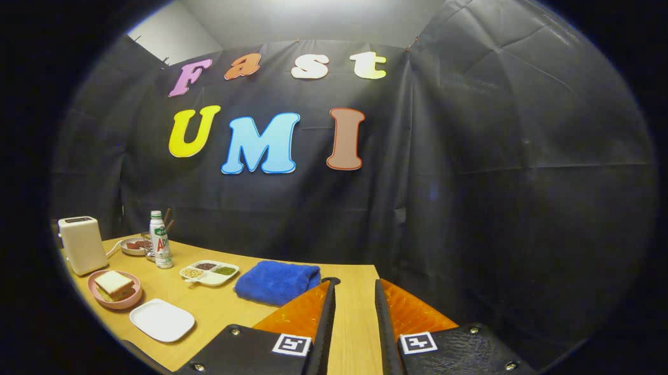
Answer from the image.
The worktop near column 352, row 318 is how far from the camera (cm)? 35.5
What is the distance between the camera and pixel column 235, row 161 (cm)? 89.6
